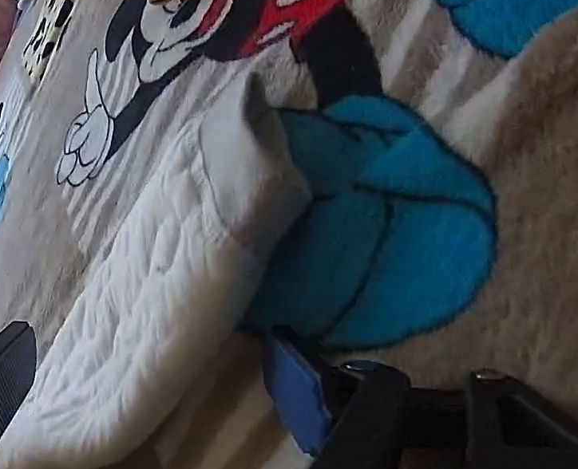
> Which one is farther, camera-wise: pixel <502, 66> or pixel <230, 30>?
pixel <230, 30>
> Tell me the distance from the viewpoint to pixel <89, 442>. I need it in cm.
15.0 centimeters
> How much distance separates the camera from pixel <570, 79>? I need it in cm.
10.2 centimeters
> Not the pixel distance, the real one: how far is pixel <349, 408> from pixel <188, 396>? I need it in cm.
10.1 centimeters
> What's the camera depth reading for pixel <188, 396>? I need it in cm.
17.3 centimeters
